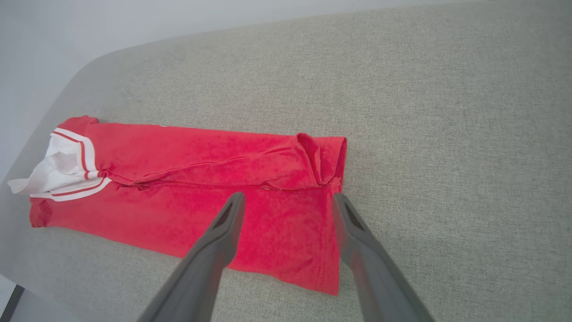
the garment @ (201, 166) or the point at (300, 136) in front ... The point at (300, 136).
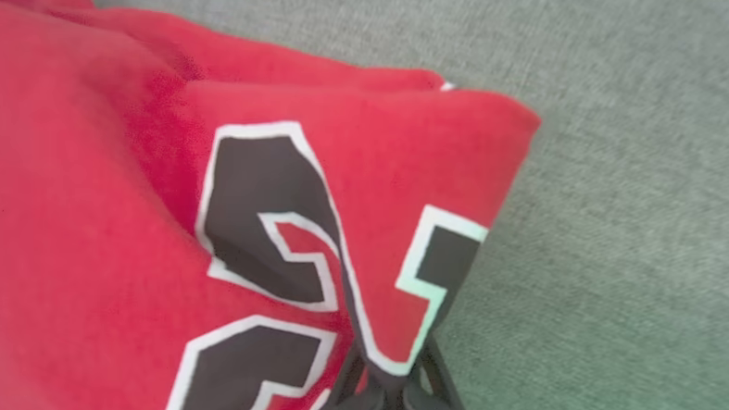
the point at (700, 400) or the point at (239, 5) in front ... The point at (700, 400).
